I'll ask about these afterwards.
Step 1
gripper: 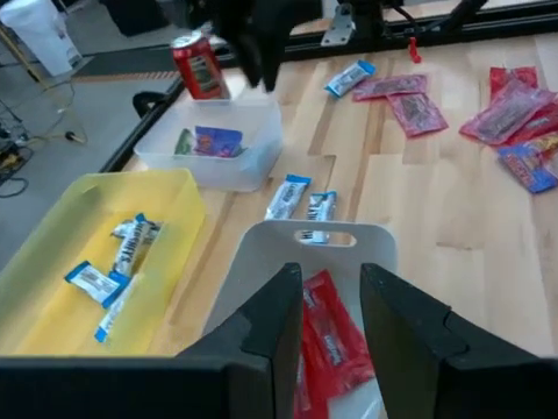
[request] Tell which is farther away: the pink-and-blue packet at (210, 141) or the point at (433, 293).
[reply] the pink-and-blue packet at (210, 141)
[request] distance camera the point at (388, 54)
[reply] 25.5 in
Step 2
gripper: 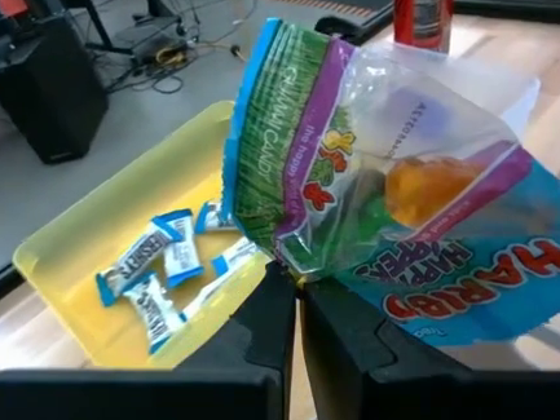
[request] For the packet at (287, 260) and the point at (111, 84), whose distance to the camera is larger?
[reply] the point at (111, 84)
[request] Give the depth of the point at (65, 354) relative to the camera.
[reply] 13.1 in
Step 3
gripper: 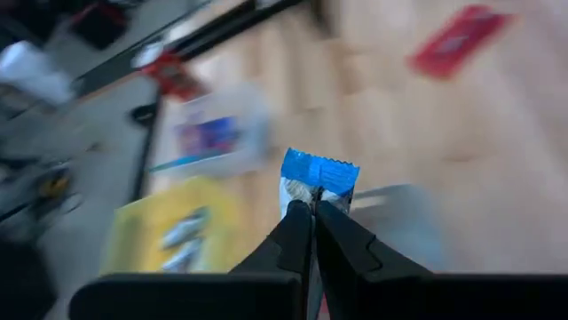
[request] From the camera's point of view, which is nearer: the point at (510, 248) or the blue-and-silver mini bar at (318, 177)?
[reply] the blue-and-silver mini bar at (318, 177)
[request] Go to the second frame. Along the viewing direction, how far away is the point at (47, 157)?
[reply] 86.9 in
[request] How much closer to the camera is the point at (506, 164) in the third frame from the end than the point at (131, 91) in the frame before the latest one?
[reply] 92.0 in
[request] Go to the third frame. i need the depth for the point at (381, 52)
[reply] 16.5 in
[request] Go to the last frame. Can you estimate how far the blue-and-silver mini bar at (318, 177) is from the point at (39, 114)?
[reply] 186.7 in
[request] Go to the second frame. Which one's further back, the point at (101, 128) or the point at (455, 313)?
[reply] the point at (101, 128)
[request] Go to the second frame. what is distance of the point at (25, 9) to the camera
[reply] 102.3 in
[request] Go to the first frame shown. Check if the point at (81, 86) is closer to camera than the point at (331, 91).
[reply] no
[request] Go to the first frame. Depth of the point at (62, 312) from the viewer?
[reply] 17.9 in
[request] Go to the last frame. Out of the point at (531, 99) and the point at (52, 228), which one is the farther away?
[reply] the point at (52, 228)
